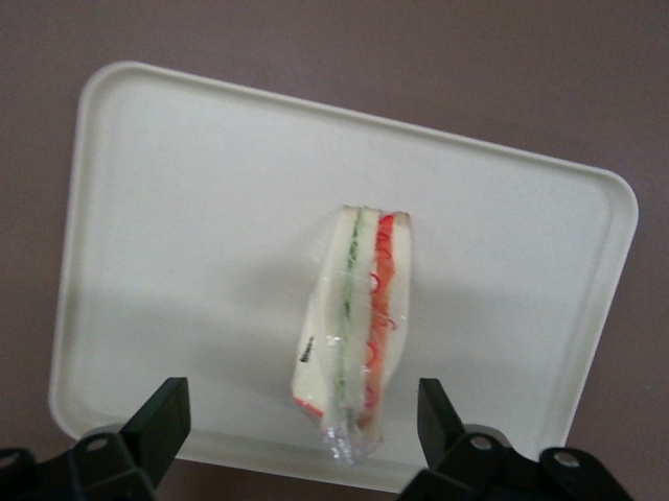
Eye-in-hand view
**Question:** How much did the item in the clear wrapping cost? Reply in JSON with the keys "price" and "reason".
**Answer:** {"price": null, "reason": "No readable price is visible, so the cost can't be told from the photo."}

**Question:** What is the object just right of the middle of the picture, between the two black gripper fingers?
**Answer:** It looks like a sandwich wrapped in clear plastic.

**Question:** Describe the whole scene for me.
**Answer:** A plastic-wrapped sandwich with white bread and green and red layers lies on a pale rectangular tray with rounded corners. The tray sits at a slant on a plain brown surface. Two black gripper fingers reach in from the bottom corners of the view.

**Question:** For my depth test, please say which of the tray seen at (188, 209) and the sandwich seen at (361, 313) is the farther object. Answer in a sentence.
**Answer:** Ranking the tray seen at (188, 209) and the sandwich seen at (361, 313) by depth, the farther comes out as the tray.

